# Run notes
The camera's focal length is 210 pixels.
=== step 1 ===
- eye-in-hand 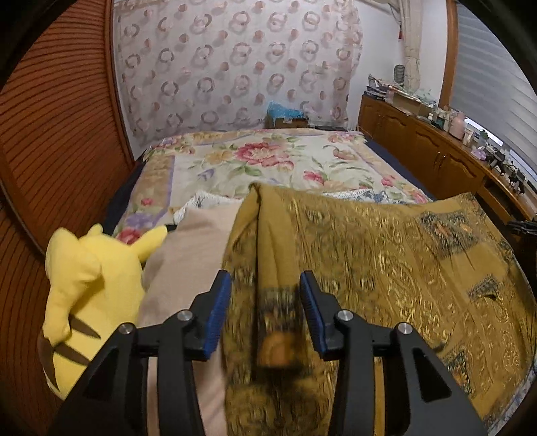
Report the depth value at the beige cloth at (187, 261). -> 15.9 cm
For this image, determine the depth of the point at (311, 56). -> 137.4 cm
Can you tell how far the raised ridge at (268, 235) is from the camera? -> 15.4 cm
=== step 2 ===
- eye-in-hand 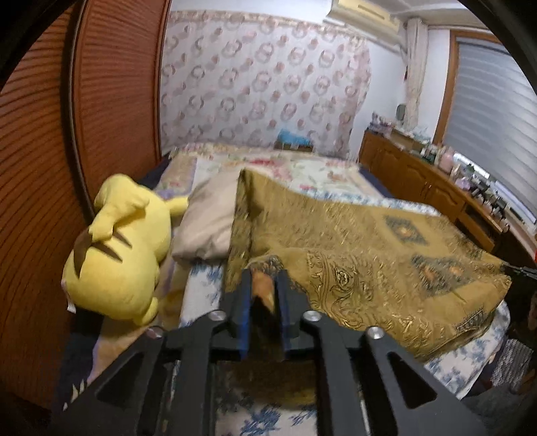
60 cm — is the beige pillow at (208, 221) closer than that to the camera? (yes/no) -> Yes
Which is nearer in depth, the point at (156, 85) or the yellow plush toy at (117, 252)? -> The yellow plush toy at (117, 252)
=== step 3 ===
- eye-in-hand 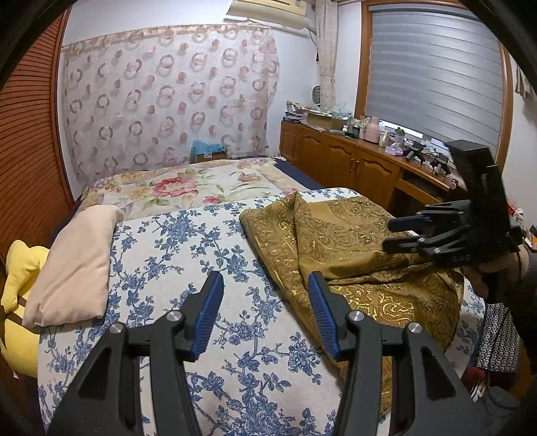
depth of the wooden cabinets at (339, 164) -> 160.2 cm
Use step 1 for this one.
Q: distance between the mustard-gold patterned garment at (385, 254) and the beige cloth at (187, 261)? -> 20.0 cm
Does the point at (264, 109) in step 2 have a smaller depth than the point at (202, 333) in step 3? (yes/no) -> No
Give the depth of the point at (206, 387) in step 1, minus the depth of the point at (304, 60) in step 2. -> -144.9 cm
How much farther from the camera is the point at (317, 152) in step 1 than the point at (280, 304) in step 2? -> 94.1 cm
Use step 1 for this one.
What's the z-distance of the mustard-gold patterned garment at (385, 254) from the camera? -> 19.9 cm
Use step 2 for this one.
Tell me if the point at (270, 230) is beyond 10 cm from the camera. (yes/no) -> Yes
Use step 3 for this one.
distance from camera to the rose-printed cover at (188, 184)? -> 110.4 cm
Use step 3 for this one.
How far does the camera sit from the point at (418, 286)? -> 22.1 cm
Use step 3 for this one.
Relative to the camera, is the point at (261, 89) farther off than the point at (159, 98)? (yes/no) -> Yes
